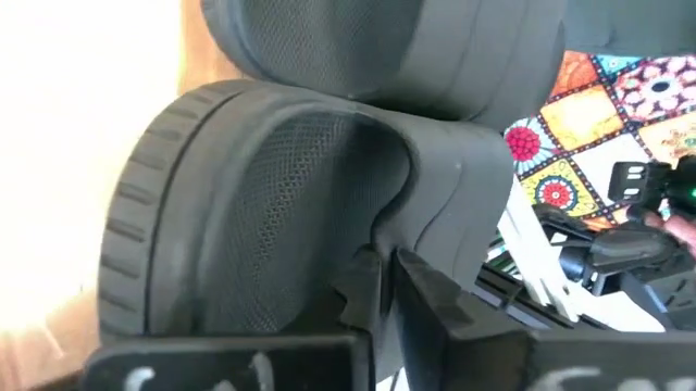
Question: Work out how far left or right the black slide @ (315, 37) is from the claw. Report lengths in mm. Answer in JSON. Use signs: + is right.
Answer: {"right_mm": -21}

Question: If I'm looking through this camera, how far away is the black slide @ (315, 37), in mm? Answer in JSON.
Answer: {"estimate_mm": 112}

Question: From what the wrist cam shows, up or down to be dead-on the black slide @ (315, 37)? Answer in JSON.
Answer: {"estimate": "up"}

